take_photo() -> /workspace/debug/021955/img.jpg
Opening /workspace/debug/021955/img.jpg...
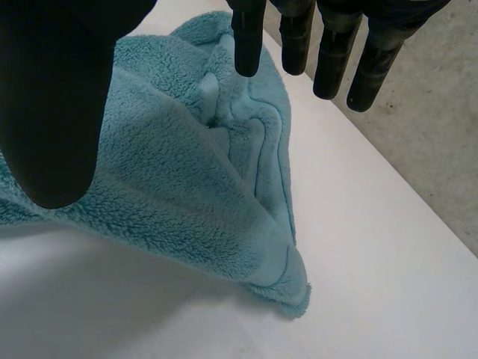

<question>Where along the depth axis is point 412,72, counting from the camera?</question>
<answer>55.0 centimeters</answer>
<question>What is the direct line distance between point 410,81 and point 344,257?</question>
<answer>38.1 centimeters</answer>
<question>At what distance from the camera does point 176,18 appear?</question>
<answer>50.7 centimeters</answer>
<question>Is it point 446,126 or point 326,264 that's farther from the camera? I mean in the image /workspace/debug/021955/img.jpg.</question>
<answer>Point 446,126</answer>
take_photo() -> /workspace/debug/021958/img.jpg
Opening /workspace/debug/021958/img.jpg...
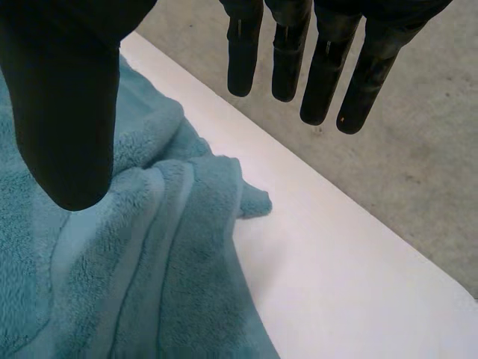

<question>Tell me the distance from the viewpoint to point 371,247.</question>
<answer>53.2 centimeters</answer>
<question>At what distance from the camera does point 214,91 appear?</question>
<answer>73.8 centimeters</answer>
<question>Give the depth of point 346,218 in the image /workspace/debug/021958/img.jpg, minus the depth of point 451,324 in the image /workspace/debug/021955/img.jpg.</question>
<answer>14.4 centimeters</answer>
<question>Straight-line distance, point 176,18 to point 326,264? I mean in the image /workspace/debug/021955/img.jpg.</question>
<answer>46.4 centimeters</answer>
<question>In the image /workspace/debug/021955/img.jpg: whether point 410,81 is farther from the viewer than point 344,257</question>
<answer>Yes</answer>
